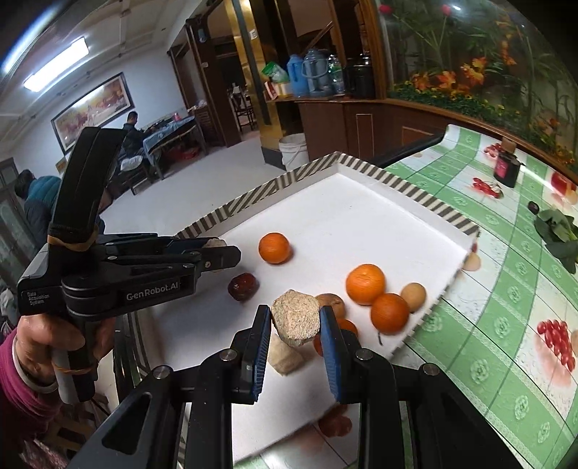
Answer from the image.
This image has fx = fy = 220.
- how far away is the point at <447, 238> from the camera in this shot
In millimetres, please. Leave out the unit.
= 208
- Which lies at a shorter distance from the camera: the point at <109, 239> or the point at <146, 310>?
= point at <109, 239>
- Length of the straight line joining the point at <447, 238> and the point at <146, 310> in millimetres? Leave out the unit.
= 348
- What's farther from the viewpoint: the point at <336, 84> or the point at <423, 220>?
= point at <336, 84>
- What's the depth of the point at <225, 344> in this frame in millimetres? Leave out the unit.
= 175
